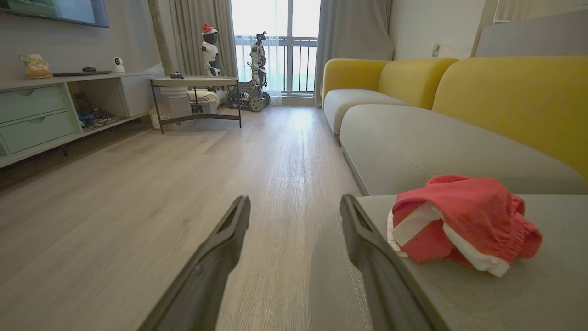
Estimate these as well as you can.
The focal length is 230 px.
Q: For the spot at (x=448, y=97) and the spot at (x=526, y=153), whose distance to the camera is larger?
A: The spot at (x=448, y=97)
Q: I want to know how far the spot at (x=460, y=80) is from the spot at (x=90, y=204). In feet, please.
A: 6.7 feet
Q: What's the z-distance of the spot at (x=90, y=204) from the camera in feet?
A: 3.4 feet
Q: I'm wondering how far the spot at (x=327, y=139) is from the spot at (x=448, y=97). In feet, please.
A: 3.0 feet
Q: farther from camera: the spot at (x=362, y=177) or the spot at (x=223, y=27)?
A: The spot at (x=223, y=27)
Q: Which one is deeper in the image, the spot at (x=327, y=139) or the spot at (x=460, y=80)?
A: The spot at (x=327, y=139)
